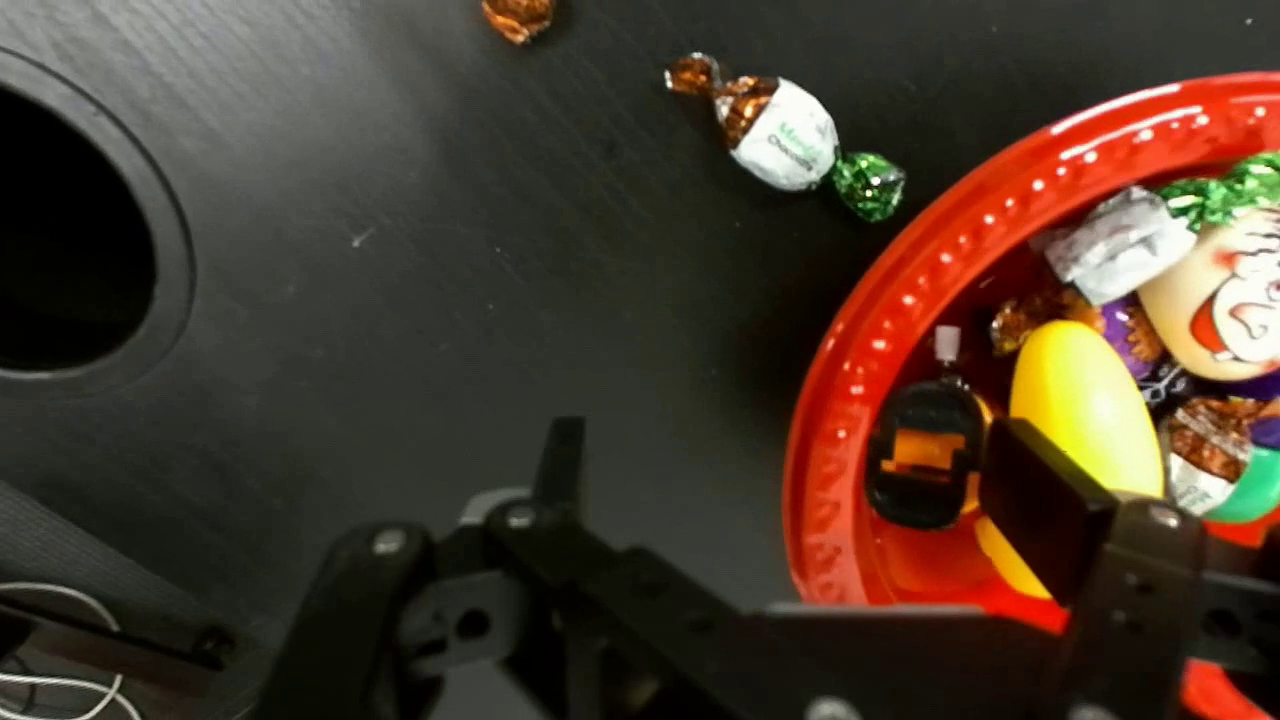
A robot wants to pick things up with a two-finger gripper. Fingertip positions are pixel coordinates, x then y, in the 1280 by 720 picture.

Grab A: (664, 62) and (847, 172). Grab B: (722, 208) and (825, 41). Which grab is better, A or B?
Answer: B

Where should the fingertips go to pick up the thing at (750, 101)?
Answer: [[733, 213], [842, 55]]

